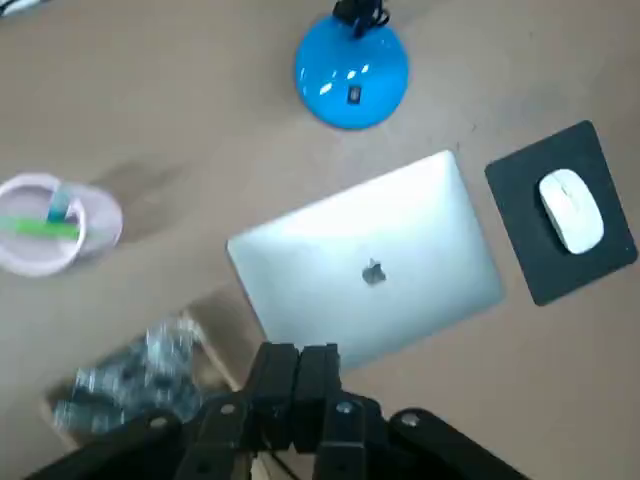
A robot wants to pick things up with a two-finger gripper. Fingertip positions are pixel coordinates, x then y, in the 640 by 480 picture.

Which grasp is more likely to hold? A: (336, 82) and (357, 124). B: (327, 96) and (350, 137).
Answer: A

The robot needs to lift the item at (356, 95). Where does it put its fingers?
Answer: [[335, 100], [364, 102]]

